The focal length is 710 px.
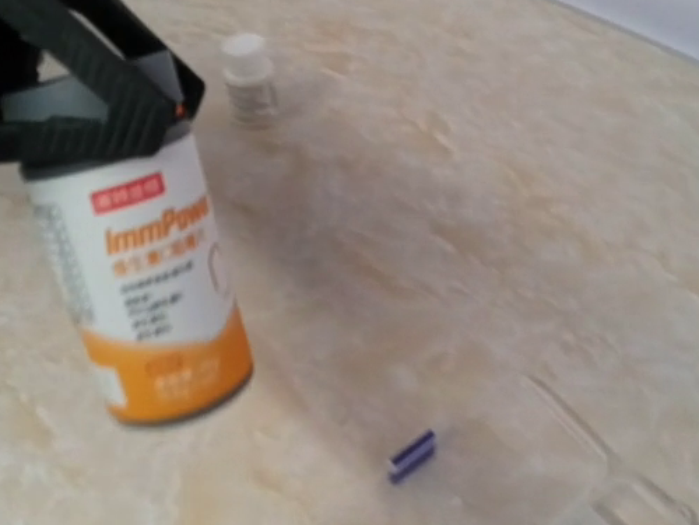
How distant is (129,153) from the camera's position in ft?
0.58

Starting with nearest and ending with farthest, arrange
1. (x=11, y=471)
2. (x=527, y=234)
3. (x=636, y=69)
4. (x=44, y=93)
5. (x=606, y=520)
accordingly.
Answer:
(x=44, y=93) → (x=606, y=520) → (x=11, y=471) → (x=527, y=234) → (x=636, y=69)

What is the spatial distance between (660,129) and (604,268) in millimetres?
143

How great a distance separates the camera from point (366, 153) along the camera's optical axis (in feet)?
1.53

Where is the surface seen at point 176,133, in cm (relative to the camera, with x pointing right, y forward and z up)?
(-4.7, 19.2, 3.5)

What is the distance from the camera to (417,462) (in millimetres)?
314

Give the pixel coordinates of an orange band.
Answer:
(174, 377)

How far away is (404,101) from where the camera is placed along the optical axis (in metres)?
0.50

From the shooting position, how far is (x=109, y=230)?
0.612 ft

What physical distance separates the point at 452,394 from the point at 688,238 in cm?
18.0

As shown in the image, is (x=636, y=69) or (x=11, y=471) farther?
(x=636, y=69)

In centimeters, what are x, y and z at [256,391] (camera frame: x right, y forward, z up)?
(-4.7, 35.4, -6.4)

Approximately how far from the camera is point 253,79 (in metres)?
0.46

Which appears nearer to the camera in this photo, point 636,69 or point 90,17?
point 90,17

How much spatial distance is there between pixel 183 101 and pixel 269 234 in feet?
0.74

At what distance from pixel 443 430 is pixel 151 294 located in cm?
18.4

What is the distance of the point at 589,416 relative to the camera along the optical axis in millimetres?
331

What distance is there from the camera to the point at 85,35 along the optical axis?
6.36 inches
